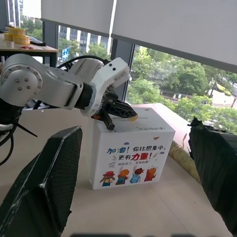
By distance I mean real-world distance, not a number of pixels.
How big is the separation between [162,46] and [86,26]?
2.001ft

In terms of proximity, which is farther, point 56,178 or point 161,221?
point 161,221

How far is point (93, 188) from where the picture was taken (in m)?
0.447

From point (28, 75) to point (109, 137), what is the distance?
212 mm

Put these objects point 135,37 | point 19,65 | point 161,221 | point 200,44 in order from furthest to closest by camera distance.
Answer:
point 135,37, point 200,44, point 161,221, point 19,65

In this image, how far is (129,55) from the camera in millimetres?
1184

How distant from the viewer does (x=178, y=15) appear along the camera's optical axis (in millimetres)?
761

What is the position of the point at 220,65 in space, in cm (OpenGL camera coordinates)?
(34.7, 18.3, -65.7)

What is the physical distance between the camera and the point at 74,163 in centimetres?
8.9

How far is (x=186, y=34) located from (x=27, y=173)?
820mm

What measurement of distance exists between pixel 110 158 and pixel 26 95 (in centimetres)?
23.7

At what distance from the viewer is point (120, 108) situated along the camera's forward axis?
43.6 centimetres

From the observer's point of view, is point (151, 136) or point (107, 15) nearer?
point (151, 136)

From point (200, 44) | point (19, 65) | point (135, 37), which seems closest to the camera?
point (19, 65)

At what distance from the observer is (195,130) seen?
9.6 cm

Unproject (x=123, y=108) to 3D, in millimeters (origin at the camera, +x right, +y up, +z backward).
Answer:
(11, 26, -443)

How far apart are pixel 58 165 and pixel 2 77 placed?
0.263 metres

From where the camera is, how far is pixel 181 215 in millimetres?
427

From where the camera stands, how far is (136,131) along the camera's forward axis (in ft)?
1.454

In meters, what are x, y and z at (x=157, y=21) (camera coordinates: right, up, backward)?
(0.172, 0.428, -0.840)

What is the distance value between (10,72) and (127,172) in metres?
0.335

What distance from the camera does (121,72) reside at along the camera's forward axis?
0.356 meters
